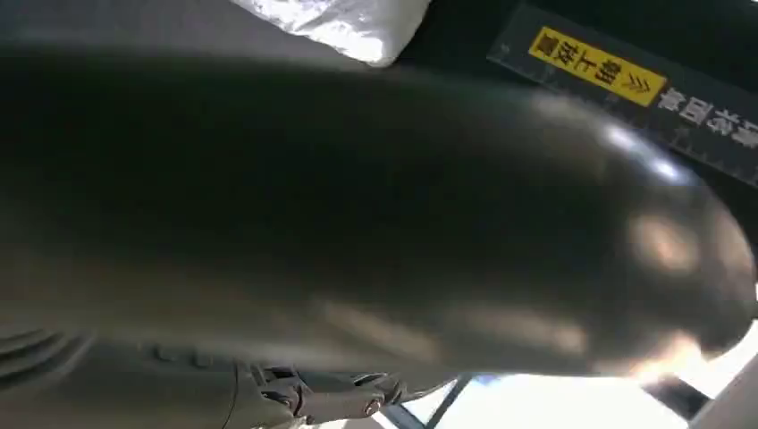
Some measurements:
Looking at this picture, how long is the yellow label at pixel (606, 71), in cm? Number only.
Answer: 9.6
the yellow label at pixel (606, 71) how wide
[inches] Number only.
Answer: 0.9
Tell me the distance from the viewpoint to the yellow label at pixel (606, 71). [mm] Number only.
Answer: 281
